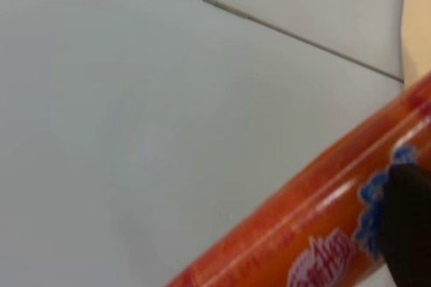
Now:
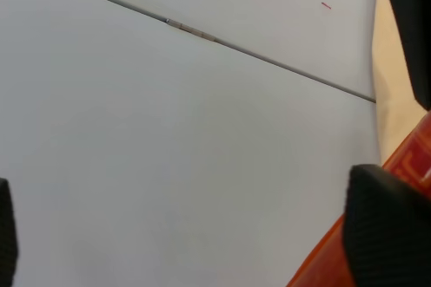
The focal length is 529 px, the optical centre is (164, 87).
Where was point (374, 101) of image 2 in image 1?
[402, 81]
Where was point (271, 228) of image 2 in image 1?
hidden
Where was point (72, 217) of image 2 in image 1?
[112, 180]
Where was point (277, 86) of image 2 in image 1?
[307, 63]
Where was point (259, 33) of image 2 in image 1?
[291, 11]
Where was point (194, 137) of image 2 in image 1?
[226, 110]
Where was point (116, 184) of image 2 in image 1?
[153, 151]
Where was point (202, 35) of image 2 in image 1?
[236, 12]
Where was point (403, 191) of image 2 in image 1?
on the gripper
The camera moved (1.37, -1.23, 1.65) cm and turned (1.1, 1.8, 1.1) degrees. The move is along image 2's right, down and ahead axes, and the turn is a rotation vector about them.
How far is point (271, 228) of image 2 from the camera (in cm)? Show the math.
Match in image 1: hidden, so can't triangulate
Depth ≈ 41.0 cm
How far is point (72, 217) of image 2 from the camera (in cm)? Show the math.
Match in image 1: (112, 180)
Lens distortion: small
With the camera's turn undone = (112, 180) rotated by (-1.1, -1.8, -1.1) degrees = (97, 192)
Disparity in x = 97 - 72 = 25 px
Pixels from centre = 97 - 164 = -67 px
Depth = (focal length · move right - pixels from centre · move ahead) / disparity = (529 · 1.37 - (-67) · 1.65) / 25 = (724.73 - (-110.55)) / 25 = 835.28 / 25 = 33.4 cm
